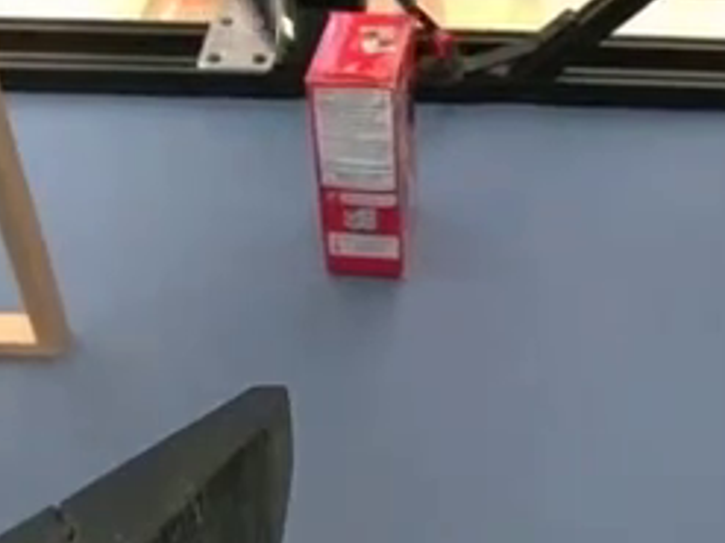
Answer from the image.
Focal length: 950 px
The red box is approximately 1.8 inches in width.
